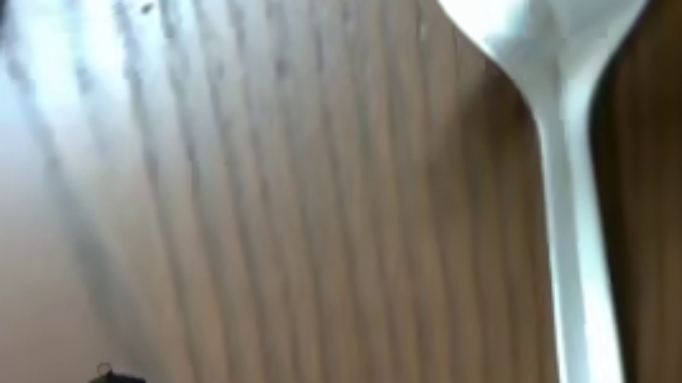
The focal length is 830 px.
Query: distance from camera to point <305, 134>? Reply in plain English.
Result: The depth is 14.3 centimetres.
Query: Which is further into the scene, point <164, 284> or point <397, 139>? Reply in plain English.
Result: I'd go with point <164, 284>.
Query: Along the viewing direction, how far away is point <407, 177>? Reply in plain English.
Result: 14.2 centimetres from the camera.
